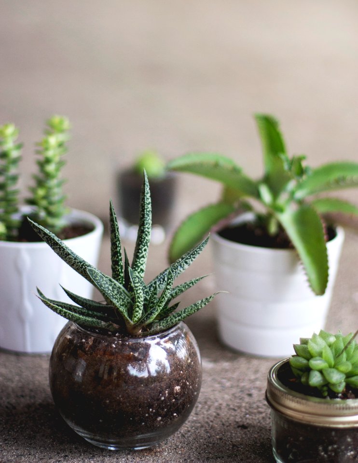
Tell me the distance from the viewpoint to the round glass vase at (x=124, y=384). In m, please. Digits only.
0.474
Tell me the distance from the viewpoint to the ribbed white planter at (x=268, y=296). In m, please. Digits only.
0.612
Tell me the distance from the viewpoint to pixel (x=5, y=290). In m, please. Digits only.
0.600
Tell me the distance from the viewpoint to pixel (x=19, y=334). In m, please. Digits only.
0.613
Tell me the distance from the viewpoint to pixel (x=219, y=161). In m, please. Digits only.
0.644
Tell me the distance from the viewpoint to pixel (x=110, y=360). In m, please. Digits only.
0.476
